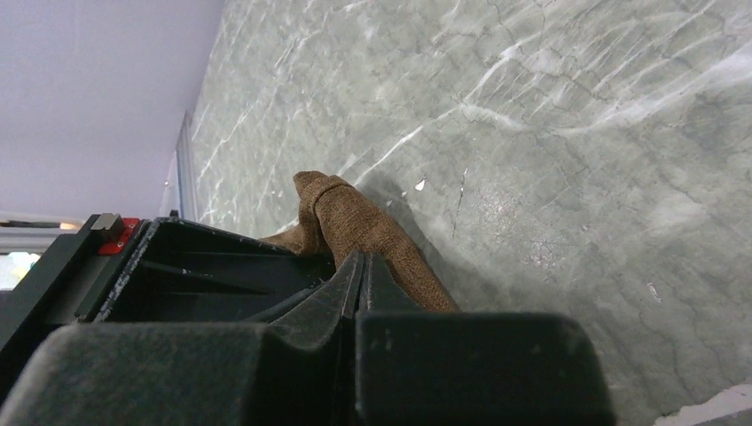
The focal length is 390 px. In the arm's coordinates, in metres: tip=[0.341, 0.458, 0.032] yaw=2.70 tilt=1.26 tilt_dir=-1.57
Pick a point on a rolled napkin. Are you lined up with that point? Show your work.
Rolled napkin: pixel (350, 217)
Where the gripper would land if it went straight down: (406, 260)
Error right in the picture: about -0.009 m
Error up in the picture: about 0.017 m
Picture right, in the arm's axes = (cos(yaw), sin(yaw)) = (cos(2.70), sin(2.70)) = (-0.904, 0.427)
Picture up, in the arm's axes = (-sin(yaw), cos(yaw)) = (-0.427, -0.904)
Move = error right * picture right + error up * picture up = -0.009 * (-0.904, 0.427) + 0.017 * (-0.427, -0.904) = (0.001, -0.019) m
Goal = tip + move = (0.341, 0.458) + (0.001, -0.019) = (0.342, 0.439) m
Distance to move = sqrt(0.001^2 + (-0.019)^2) = 0.019 m
Lined up (within 0.02 m)? 0.019 < 0.02, so yes
